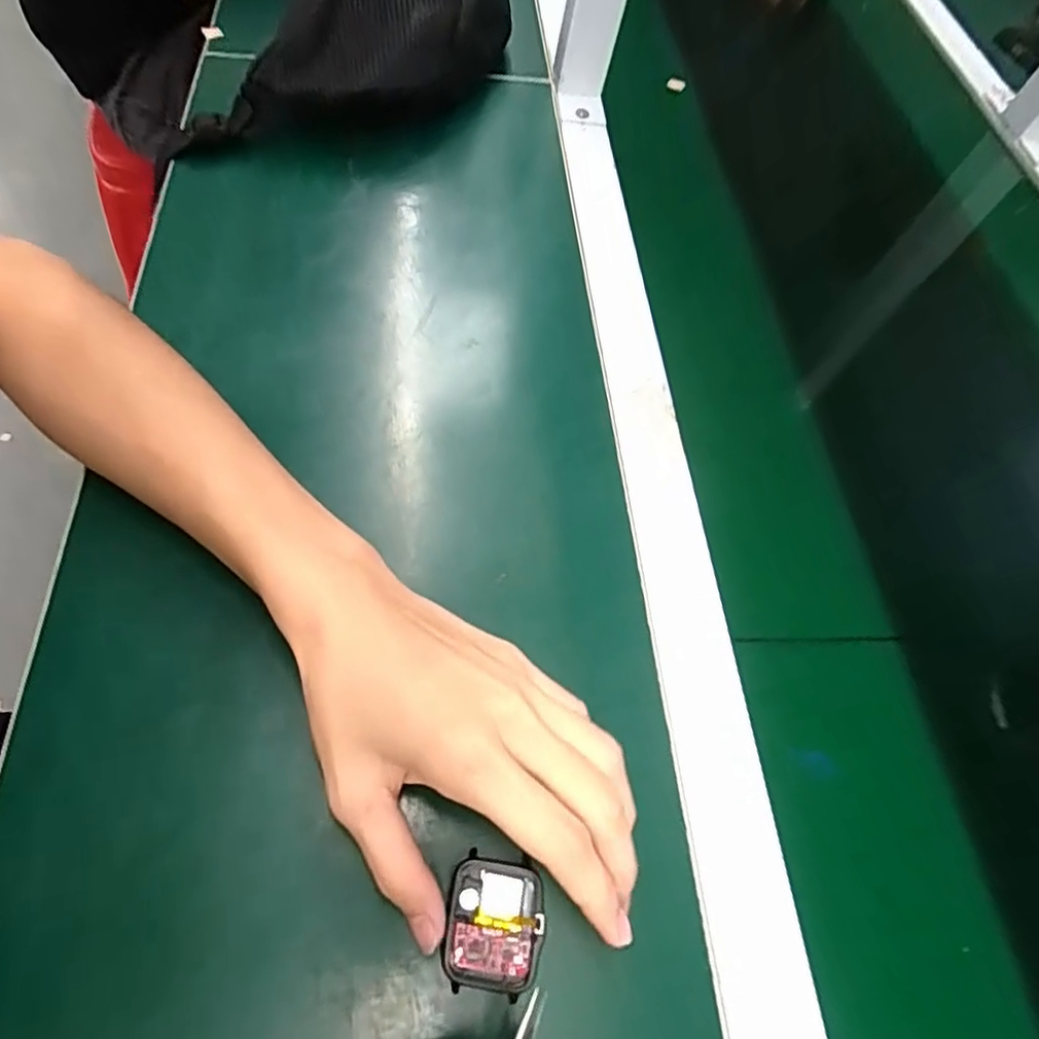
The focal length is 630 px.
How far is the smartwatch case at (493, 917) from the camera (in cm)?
25.1
